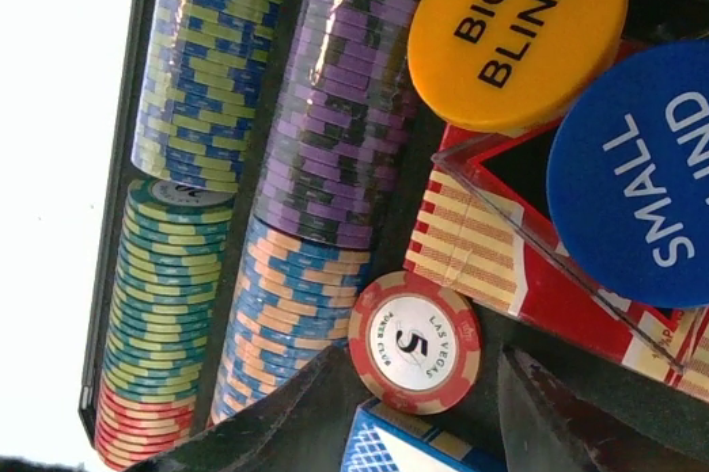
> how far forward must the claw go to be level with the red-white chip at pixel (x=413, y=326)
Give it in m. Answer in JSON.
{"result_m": 0.007}
